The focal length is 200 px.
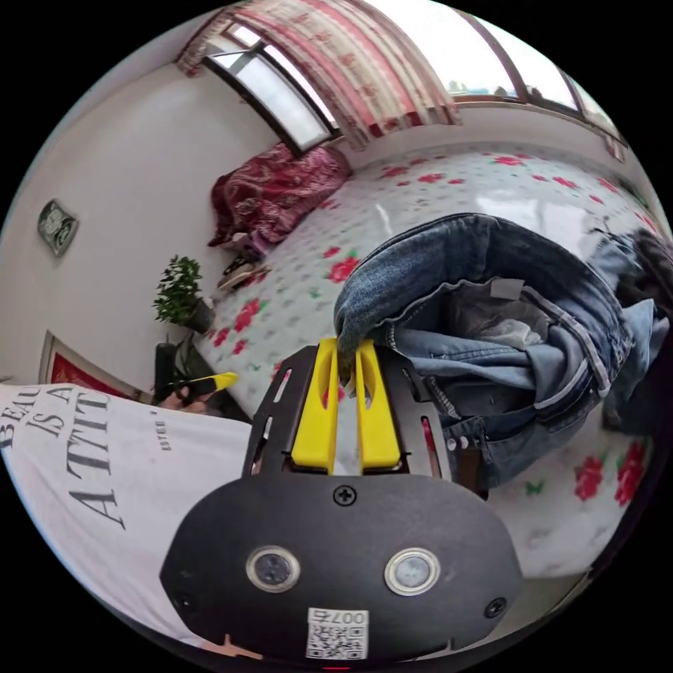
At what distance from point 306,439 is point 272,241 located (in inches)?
59.41

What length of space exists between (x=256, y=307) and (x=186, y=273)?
0.534 m

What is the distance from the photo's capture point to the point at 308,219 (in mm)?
1272

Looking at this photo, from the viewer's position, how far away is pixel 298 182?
122.8 cm

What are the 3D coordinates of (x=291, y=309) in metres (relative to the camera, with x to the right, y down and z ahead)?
(-0.182, -0.136, 0.752)

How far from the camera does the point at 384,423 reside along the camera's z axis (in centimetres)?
7.0

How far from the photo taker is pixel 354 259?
71.6 centimetres

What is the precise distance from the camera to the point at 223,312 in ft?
3.884

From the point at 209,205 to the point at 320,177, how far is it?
3.227 ft

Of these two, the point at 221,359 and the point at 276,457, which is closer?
the point at 276,457

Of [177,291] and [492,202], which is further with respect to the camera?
[177,291]

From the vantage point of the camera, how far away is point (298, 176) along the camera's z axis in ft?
3.999

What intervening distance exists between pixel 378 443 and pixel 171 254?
1.860m

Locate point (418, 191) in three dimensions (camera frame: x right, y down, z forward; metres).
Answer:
(0.403, -0.767, 0.776)

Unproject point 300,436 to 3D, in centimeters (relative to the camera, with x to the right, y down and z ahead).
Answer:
(-1.4, 3.3, 6.7)

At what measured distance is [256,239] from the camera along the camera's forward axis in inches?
47.87

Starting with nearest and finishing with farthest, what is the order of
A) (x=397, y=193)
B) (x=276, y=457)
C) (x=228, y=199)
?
(x=276, y=457) < (x=397, y=193) < (x=228, y=199)

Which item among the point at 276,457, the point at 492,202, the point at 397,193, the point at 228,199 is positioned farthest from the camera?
the point at 228,199

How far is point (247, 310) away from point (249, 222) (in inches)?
29.98

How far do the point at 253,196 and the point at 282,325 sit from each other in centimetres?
113.1

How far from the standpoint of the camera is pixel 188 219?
1.144 metres

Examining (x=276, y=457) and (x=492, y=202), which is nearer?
(x=276, y=457)

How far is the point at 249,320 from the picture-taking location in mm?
905
